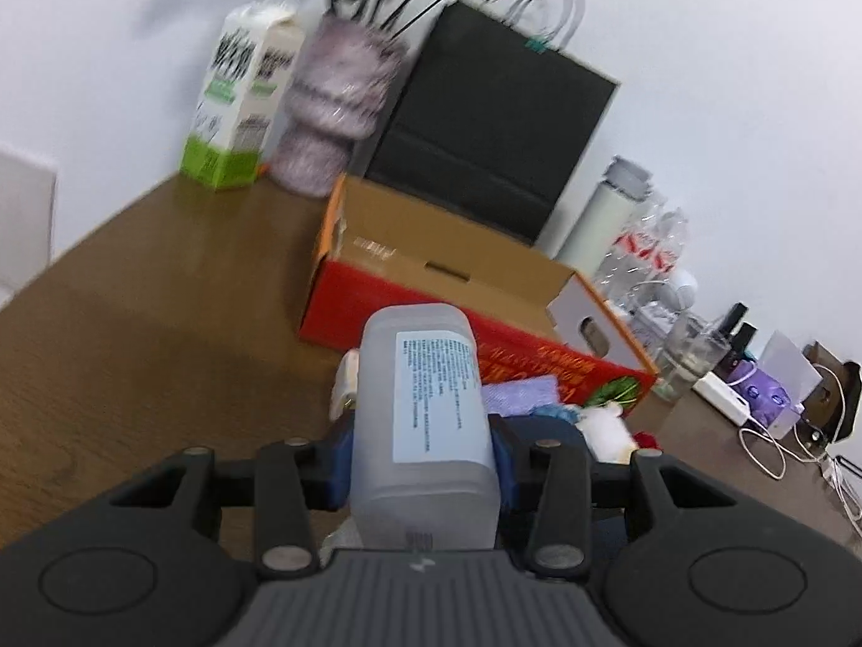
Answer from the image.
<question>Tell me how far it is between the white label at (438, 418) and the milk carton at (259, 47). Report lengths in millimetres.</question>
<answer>Approximately 444 millimetres.</answer>
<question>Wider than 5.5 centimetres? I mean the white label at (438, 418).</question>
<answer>Nope.</answer>
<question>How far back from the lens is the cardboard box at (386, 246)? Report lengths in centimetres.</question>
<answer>The camera is 53.8 centimetres from the cardboard box at (386, 246).</answer>
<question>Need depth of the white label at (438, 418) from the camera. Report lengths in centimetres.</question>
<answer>About 12.3 centimetres from the camera.</answer>
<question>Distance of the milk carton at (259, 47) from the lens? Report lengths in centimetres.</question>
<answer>The milk carton at (259, 47) sits about 40.2 centimetres away.</answer>
